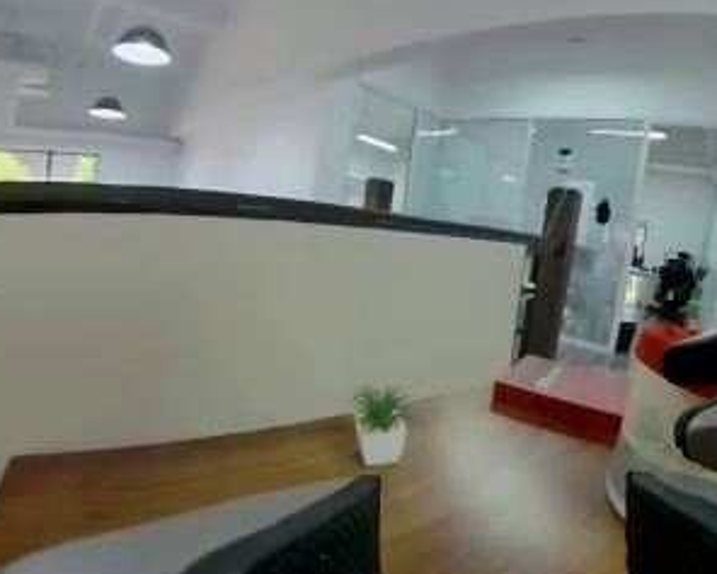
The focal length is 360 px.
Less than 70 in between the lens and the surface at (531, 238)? yep
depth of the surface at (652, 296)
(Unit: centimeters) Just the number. 292.2
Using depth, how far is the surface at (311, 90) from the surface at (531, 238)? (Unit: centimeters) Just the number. 279.8
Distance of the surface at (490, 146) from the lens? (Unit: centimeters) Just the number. 381.6
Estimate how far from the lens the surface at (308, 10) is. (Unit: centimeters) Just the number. 307.7
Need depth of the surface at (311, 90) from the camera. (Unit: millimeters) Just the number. 3253
